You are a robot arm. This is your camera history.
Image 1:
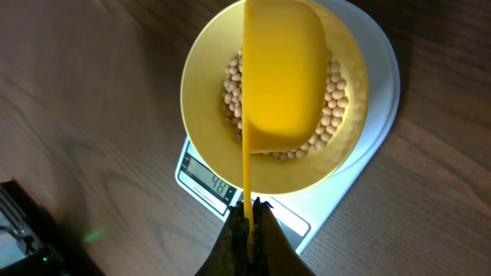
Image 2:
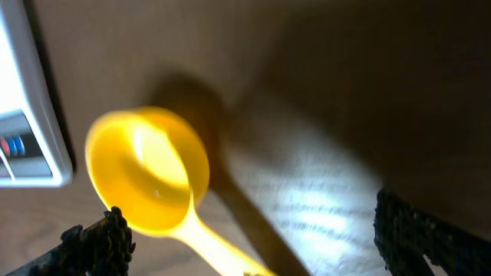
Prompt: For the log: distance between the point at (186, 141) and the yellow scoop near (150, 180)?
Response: 5.0 cm

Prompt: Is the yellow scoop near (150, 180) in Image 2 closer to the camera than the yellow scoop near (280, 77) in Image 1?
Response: no

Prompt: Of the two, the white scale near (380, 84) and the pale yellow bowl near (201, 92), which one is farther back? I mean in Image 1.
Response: the pale yellow bowl

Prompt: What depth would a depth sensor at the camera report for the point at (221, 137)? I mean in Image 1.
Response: 18.8 cm

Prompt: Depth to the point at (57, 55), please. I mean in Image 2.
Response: 18.3 cm

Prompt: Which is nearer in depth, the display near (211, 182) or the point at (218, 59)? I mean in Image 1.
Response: the point at (218, 59)

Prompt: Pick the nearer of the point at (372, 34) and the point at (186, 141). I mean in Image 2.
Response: the point at (372, 34)

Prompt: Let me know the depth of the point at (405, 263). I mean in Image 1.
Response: 19.9 cm

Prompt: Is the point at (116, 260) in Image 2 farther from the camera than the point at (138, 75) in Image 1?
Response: no

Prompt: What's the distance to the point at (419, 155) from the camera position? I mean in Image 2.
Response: 9.4 cm

